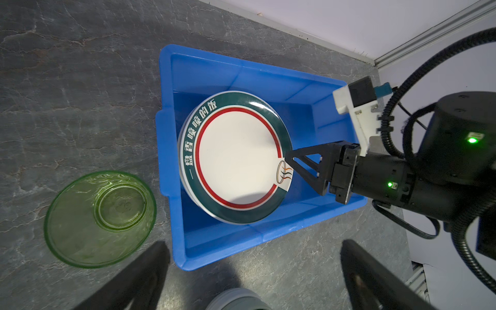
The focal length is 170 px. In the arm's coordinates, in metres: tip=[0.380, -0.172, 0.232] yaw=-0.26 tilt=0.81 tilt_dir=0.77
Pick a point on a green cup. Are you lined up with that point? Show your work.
Green cup: pixel (99, 219)
Spot straight below the gripper: (184, 213)
Offset right in the picture ≈ -0.107 m
Offset up in the picture ≈ -0.002 m
Picture right, in the arm's axes = (cos(yaw), sin(yaw)) = (cos(-0.26), sin(-0.26)) = (0.966, -0.257)
Picture up, in the arm's axes = (-sin(yaw), cos(yaw)) = (0.257, 0.966)
Move = offset right × picture right + offset up × picture up = -0.107 × (0.966, -0.257) + (-0.002) × (0.257, 0.966) = (-0.104, 0.026) m
Goal = tip + move = (0.380, -0.172) + (-0.104, 0.026) = (0.276, -0.146) m
Distance to move = √((-0.104)² + 0.026²) = 0.107 m
Lined up (within 0.02 m)? 0.107 ≥ 0.02, so no
